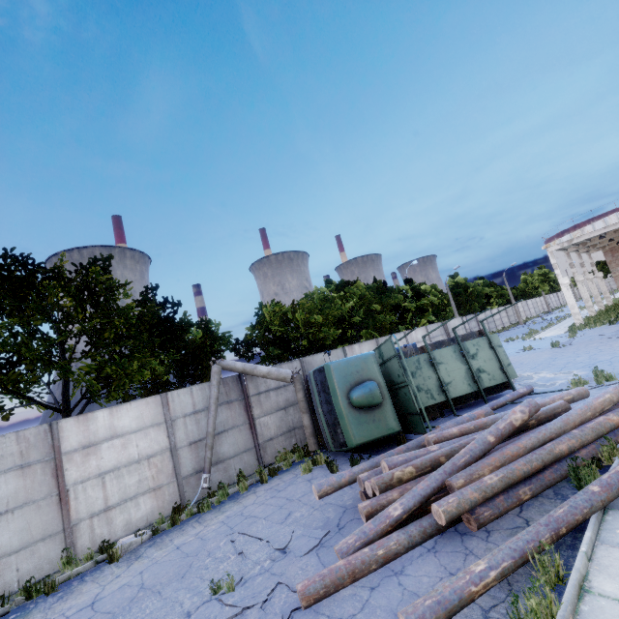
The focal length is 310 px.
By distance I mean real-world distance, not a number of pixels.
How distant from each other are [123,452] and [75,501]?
59.8 inches

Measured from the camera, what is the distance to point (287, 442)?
41.9 feet

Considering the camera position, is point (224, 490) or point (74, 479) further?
point (224, 490)

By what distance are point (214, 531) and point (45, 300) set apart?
32.5 feet

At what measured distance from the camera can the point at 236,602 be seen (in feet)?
16.8

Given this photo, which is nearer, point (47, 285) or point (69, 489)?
point (69, 489)

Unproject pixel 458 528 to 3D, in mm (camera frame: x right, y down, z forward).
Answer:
(2716, 3981, 5625)

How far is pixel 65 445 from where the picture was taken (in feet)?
28.8

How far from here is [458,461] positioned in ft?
20.6

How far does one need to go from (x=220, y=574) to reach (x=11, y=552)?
5.83 metres

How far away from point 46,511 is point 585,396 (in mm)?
15247

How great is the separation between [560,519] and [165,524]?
9435 mm

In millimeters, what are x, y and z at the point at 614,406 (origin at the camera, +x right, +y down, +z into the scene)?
(7445, 2371, 7551)

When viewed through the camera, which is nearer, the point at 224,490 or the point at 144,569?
the point at 144,569

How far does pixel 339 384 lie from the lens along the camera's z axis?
1030cm

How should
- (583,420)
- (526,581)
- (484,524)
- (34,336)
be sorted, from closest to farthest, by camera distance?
(526,581), (484,524), (583,420), (34,336)

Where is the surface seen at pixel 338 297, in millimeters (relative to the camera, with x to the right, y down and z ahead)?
(1873, -793, 20312)

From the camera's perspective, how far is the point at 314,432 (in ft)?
38.9

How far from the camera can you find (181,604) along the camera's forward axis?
5.52 m

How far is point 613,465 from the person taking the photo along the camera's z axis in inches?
238

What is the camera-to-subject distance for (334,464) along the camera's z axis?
973 cm

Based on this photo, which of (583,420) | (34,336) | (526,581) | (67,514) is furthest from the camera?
(34,336)

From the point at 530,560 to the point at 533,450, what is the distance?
2697 mm
